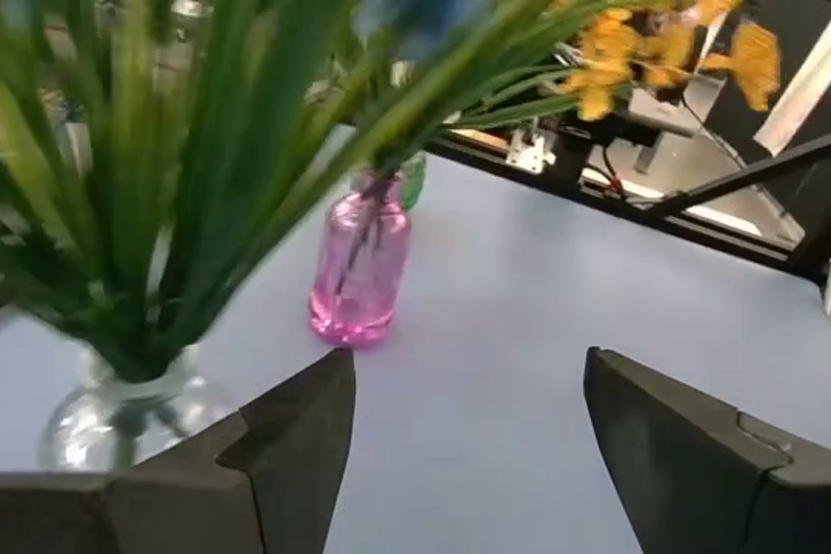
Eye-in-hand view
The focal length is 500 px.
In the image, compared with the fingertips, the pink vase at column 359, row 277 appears higher.
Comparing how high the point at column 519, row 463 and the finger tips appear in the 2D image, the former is lower.
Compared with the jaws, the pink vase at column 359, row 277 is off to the left.
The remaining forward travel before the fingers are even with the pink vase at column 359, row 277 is 22 centimetres.
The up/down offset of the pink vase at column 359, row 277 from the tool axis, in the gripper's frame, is 6 centimetres down.
